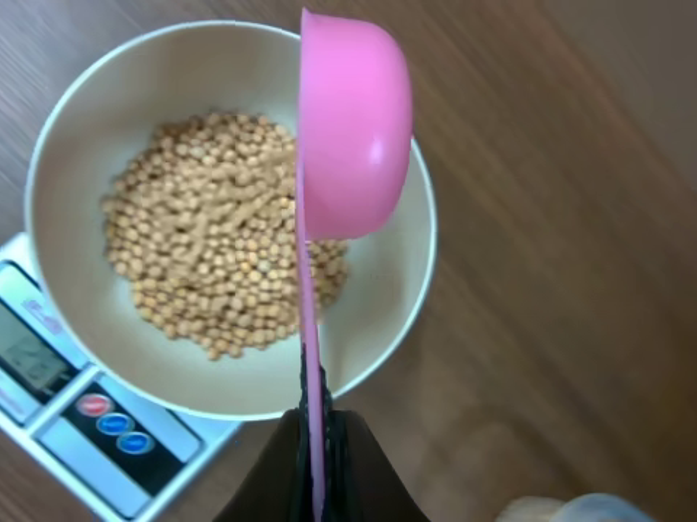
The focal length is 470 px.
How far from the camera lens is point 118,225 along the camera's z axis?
22.1 cm

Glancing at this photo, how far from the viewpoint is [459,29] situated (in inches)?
14.70

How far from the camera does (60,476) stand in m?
0.229

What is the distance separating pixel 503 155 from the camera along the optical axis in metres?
0.370

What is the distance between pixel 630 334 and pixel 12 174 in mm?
450

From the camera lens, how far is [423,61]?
14.05 inches

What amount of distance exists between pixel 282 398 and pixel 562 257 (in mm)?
272

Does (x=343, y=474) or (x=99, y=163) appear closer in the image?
(x=343, y=474)

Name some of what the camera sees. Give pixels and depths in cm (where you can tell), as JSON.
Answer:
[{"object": "bowl", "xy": [68, 161], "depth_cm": 18.7}, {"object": "pink scoop", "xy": [356, 132]}, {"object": "beans", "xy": [214, 247], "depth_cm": 23.2}]

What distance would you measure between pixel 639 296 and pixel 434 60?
0.833 feet

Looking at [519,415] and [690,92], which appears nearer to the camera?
[519,415]

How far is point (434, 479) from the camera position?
1.027 ft

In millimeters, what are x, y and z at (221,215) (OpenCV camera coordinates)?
(-64, -23, 234)

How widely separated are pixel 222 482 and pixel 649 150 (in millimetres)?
435

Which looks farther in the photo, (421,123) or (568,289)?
(568,289)

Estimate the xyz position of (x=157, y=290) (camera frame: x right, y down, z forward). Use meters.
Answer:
(-0.095, 0.015, 0.229)

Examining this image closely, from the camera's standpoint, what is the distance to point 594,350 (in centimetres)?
37.3

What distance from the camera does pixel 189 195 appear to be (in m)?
0.230
